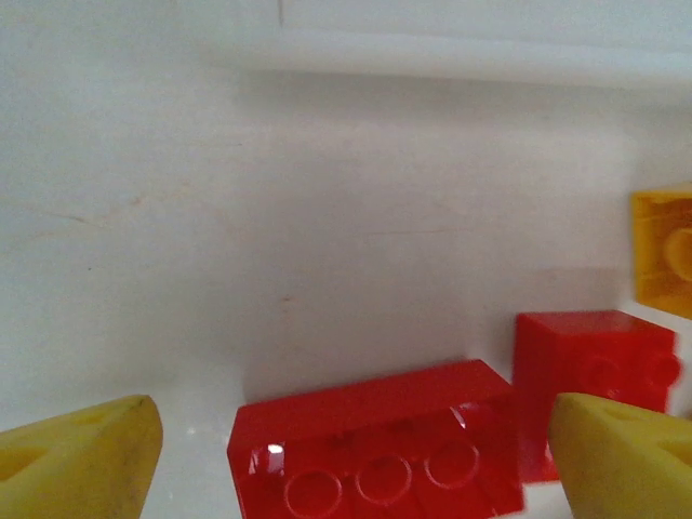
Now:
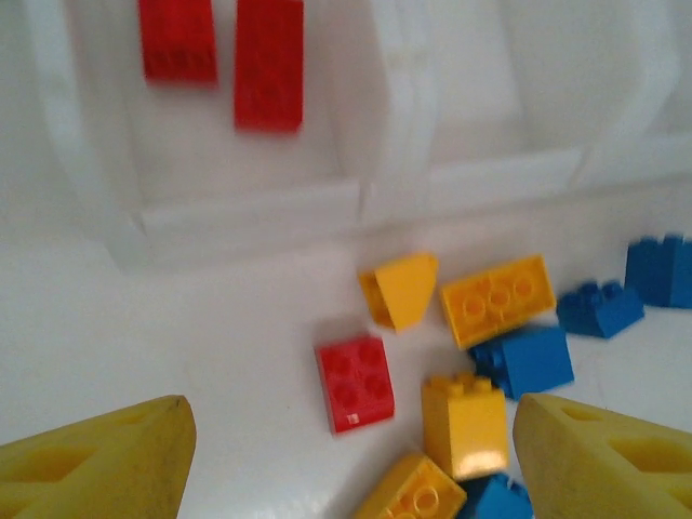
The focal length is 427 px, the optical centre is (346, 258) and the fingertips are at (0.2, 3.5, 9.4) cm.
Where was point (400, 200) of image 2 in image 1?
out of view
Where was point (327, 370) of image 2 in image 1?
[561, 380]
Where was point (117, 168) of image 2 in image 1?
out of view
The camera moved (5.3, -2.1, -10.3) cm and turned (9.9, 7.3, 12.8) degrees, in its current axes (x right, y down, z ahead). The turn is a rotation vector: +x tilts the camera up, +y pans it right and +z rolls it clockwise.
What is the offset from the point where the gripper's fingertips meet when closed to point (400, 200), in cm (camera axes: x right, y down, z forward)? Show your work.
Same point in image 1: out of view, so can't triangulate
Estimated depth ≈ 19.3 cm
Right of the camera = (x - centre x) · depth / focal length = (400 - 346) · 19.3 / 427 = 2.4 cm
Down from the camera = (y - centre y) · depth / focal length = (200 - 258) · 19.3 / 427 = -2.6 cm
Offset = (right, down, depth) - fingertips = (2.4, -2.6, 19.3) - (0.2, 3.5, 9.4) = (2.2, -6.1, 9.9) cm
Is that point where the fingertips would close? no
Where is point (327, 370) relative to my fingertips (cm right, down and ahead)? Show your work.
Same point in image 1: (561, 380)
Lens distortion: small
Without the rotation = (561, 380) rotated by (-9.9, -7.3, -12.8) degrees = (536, 408)
Shift in x = 536 - 327 = 209 px
Pixels from centre = 536 - 346 = 190 px
Depth = (focal length · move right - pixels from centre · move ahead) / shift = (427 · 5.3 - 190 · (-10.3)) / 209 = (2263.1 - (-1957)) / 209 = 4220.1 / 209 = 20.2 cm
Right of the camera = (x - centre x) · depth / focal length = (327 - 346) · 20.2 / 427 = -0.9 cm
Down from the camera = (y - centre y) · depth / focal length = (370 - 258) · 20.2 / 427 = 5.3 cm
Offset = (right, down, depth) - fingertips = (-0.9, 5.3, 20.2) - (0.2, 3.5, 9.4) = (-1.1, 1.8, 10.8) cm
Is that point where the fingertips would close? no
